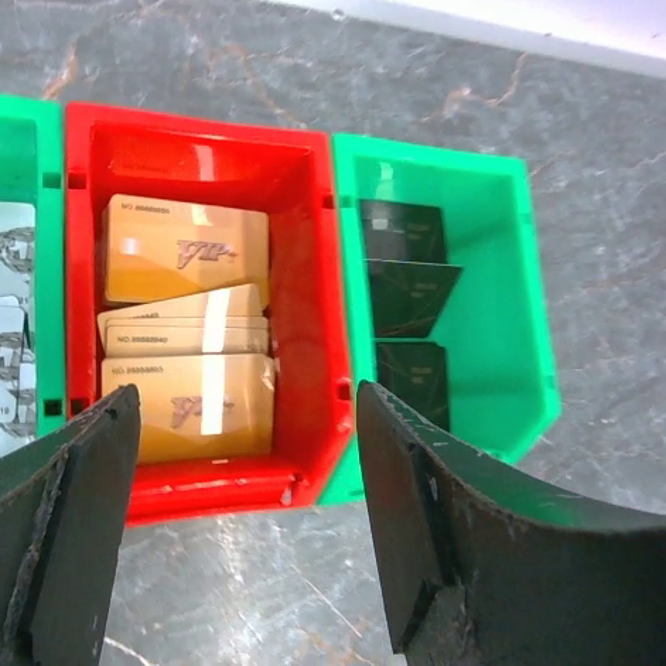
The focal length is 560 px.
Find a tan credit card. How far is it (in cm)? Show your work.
Position in the image: (207, 407)
Edge pixels: (187, 357), (190, 459)
Size in pixels = √((190 − 187)² + (459 − 357)²) = 102 px
True size ≈ 5.2 cm
Distance from the camera = focal length × true size ÷ size in pixels = 560 × 5.2 ÷ 102 = 28.5 cm
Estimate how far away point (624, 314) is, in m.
0.425
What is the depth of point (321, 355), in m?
0.256
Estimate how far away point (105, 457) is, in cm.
11.4
